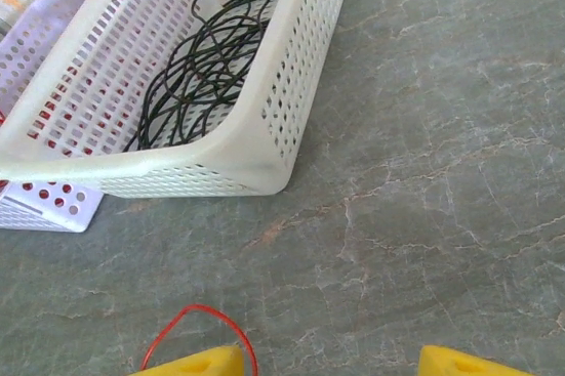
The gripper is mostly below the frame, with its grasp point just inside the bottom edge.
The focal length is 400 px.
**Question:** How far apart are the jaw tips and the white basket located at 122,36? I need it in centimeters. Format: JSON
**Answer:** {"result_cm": 43.6}

